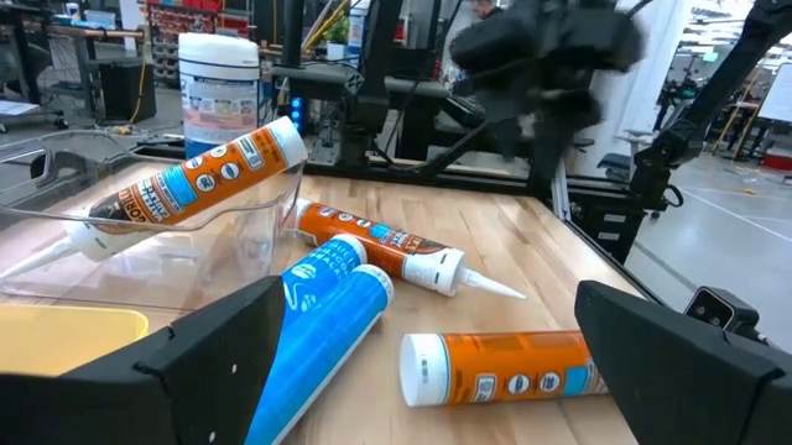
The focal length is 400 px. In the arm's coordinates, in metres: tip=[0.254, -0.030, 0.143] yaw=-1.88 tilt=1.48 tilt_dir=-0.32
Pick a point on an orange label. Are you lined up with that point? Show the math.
Orange label: at (532, 365)
Spot straight below the gripper: below the picture
Gap right in the picture ~ 0.100 m
Gap up in the picture ~ 0.118 m
Picture right, in the arm's axes = (cos(yaw), sin(yaw)) = (cos(-1.88), sin(-1.88)) = (-0.304, -0.953)
Picture up, in the arm's axes = (-sin(yaw), cos(yaw)) = (0.953, -0.304)
Move = gap right * picture right + gap up * picture up = 0.100 * (-0.304, -0.953) + 0.118 * (0.953, -0.304) = (0.082, -0.131) m
Target = tip + move = (0.254, -0.030) + (0.082, -0.131) = (0.336, -0.161) m
Length of the move = sqrt(0.082**2 + (-0.131)**2) = 0.155 m
Lined up (within 0.02 m)? 0.155 >= 0.02, so no
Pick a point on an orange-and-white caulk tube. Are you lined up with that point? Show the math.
Orange-and-white caulk tube: at (416, 260)
Spot straight below the gripper: below the picture
Gap right in the picture ~ 0.024 m
Gap up in the picture ~ 0.260 m
Picture right, in the arm's axes = (cos(yaw), sin(yaw)) = (cos(-1.88), sin(-1.88)) = (-0.304, -0.953)
Picture up, in the arm's axes = (-sin(yaw), cos(yaw)) = (0.953, -0.304)
Move = gap right * picture right + gap up * picture up = 0.024 * (-0.304, -0.953) + 0.260 * (0.953, -0.304) = (0.240, -0.102) m
Target = tip + move = (0.254, -0.030) + (0.240, -0.102) = (0.494, -0.132) m
Length of the move = sqrt(0.240**2 + (-0.102)**2) = 0.261 m
Lined up (within 0.02 m)? 0.261 >= 0.02, so no
